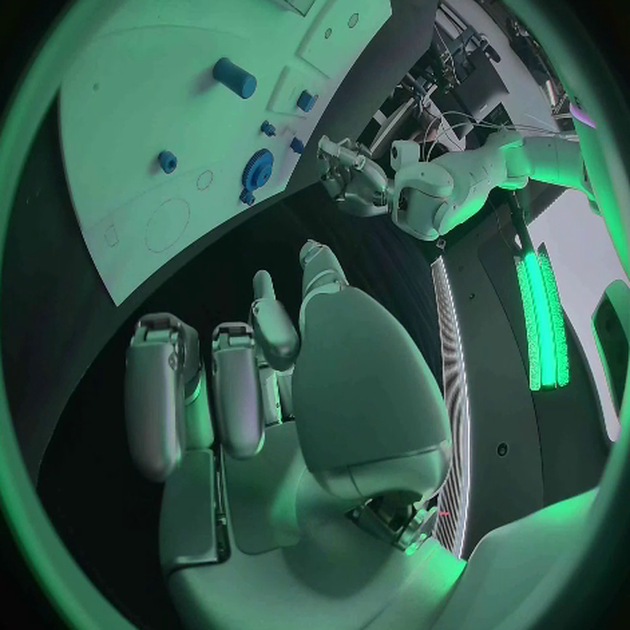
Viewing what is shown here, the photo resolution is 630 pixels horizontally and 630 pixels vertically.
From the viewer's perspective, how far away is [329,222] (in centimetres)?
89.7

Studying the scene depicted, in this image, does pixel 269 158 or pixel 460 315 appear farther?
pixel 460 315

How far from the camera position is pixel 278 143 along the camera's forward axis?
248 mm

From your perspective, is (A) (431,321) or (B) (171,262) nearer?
(B) (171,262)

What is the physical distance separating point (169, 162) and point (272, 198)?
0.347 meters

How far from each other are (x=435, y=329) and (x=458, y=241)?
1612mm

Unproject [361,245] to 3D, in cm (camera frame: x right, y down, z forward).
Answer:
(30.2, -35.9, 111.3)

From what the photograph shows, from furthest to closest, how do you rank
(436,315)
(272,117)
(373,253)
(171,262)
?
(436,315) → (373,253) → (171,262) → (272,117)

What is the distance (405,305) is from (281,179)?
4.072 feet

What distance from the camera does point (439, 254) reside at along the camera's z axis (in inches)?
98.10

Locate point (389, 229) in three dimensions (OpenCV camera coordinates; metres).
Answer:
(0.775, -0.708, 1.701)

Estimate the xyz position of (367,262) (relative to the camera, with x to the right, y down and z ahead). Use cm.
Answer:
(32.5, -26.0, 108.2)

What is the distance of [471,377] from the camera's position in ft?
3.848

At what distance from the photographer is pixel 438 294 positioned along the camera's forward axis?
83.35 inches

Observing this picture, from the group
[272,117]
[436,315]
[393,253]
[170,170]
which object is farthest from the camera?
[436,315]

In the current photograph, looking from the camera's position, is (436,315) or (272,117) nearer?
(272,117)

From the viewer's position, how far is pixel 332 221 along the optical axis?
0.929m

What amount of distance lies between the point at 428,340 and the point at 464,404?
549mm

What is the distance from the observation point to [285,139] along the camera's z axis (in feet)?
0.836

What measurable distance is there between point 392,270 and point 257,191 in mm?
1264

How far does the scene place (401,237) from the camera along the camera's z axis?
192.2 centimetres

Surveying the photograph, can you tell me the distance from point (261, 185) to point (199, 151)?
0.454ft

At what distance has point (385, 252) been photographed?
1379 millimetres
